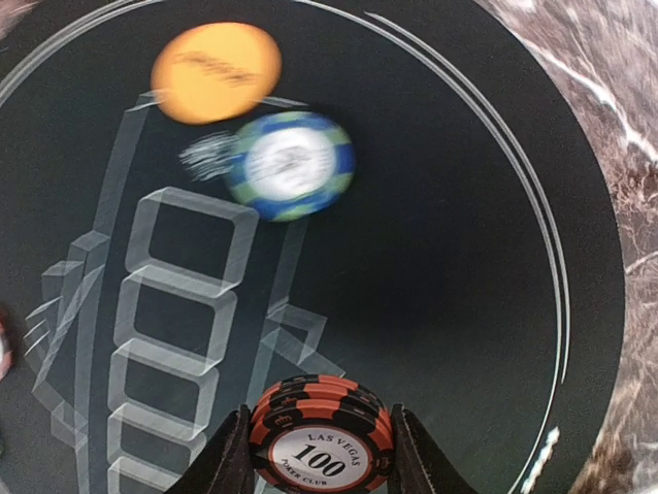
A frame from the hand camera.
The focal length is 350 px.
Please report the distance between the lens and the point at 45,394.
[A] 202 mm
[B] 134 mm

[B]

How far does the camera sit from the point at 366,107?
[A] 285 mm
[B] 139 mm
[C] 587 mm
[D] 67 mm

[B]

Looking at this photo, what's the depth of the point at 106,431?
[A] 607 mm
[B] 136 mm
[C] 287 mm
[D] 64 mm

[B]

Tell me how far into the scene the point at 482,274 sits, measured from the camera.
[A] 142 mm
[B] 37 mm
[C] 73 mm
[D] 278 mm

[A]

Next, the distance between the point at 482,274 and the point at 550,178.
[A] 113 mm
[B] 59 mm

[B]

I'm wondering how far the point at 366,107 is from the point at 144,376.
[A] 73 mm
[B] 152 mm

[B]

